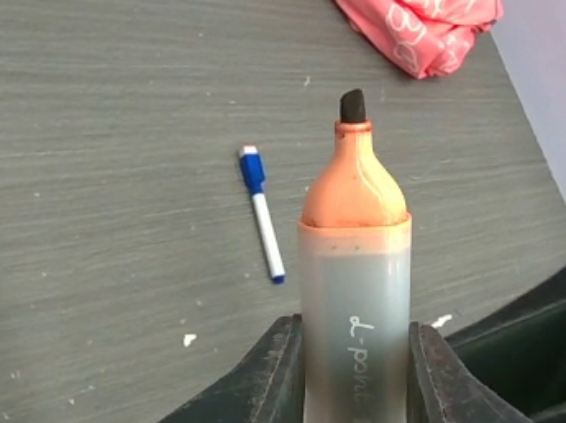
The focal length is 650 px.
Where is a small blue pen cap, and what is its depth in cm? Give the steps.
Location: (251, 166)
Edge pixels: (246, 146), (258, 192)
Span in pixels = sqrt((258 - 246)^2 + (192 - 146)^2) = 48 px
True span ≈ 3.7 cm
Depth = focal length * true span / span in pixels = 650 * 3.7 / 48 = 50.1 cm
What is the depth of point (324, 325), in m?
0.133
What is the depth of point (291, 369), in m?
0.114
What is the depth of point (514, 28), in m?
0.844
